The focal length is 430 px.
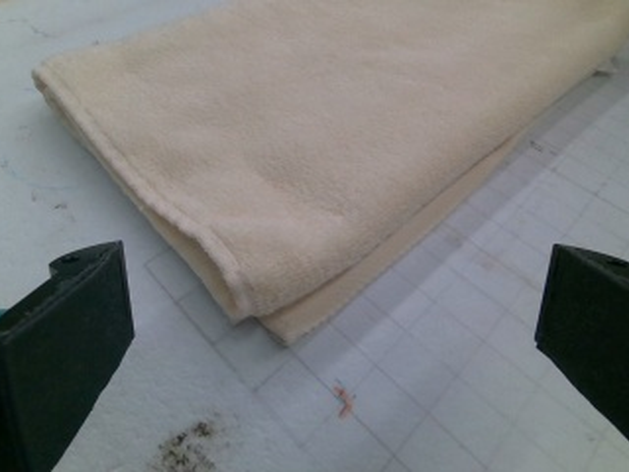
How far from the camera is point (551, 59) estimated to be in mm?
255

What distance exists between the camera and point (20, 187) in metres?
0.194

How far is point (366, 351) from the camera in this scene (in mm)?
165

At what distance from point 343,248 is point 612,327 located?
0.096 meters

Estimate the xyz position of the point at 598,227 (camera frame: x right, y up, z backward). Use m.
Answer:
(0.141, 0.004, -0.219)

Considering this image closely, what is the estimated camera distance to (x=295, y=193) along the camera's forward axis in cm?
17.9

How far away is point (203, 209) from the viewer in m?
0.167

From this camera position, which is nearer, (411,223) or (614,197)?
(411,223)

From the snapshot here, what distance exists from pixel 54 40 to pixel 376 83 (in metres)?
0.215

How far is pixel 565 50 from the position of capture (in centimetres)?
26.4

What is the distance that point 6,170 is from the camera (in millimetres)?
200

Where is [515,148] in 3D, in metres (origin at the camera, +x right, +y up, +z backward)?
(0.115, 0.050, -0.250)

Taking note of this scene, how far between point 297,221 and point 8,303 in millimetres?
117

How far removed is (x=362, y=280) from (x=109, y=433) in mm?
110

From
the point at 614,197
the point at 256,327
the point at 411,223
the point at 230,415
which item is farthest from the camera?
the point at 614,197

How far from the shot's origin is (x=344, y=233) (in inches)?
6.58

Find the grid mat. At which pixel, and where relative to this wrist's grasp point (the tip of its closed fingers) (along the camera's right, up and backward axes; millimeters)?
[425, 392], offset (37, -50, -44)

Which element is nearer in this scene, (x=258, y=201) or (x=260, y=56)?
(x=258, y=201)
